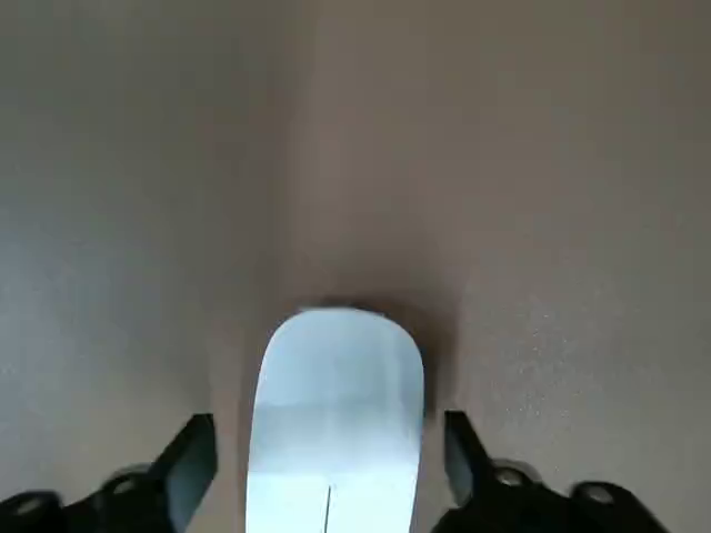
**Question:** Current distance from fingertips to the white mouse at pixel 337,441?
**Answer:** 0.5 inches away.

